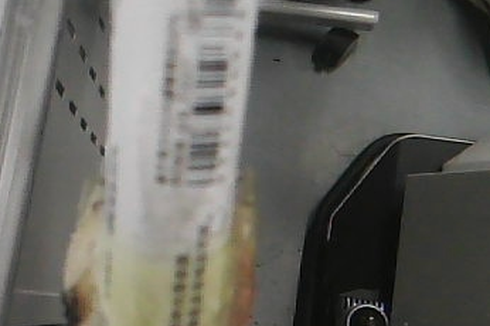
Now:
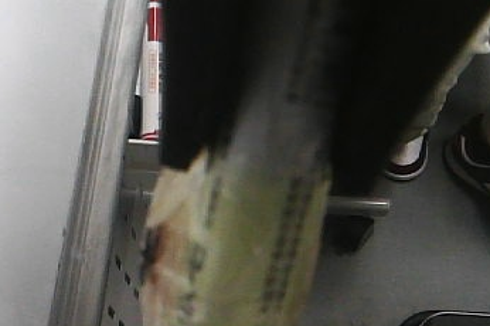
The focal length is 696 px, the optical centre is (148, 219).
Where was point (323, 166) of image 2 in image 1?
moved
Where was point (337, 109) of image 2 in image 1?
moved
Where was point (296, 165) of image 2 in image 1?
moved
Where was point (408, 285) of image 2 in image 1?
[382, 106]
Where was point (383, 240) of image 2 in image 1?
[364, 57]
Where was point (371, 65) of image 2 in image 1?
moved
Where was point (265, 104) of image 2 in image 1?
moved
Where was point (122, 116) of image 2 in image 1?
out of view
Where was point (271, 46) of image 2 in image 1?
moved
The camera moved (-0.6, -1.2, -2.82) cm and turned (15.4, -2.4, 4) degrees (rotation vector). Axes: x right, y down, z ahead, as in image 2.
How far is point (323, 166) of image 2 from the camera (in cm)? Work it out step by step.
Match in image 1: it moved, so can't triangulate
Depth by eye ≈ 8.4 cm
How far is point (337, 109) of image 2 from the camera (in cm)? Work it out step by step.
Match in image 1: it moved, so can't triangulate
Depth by eye ≈ 8.1 cm
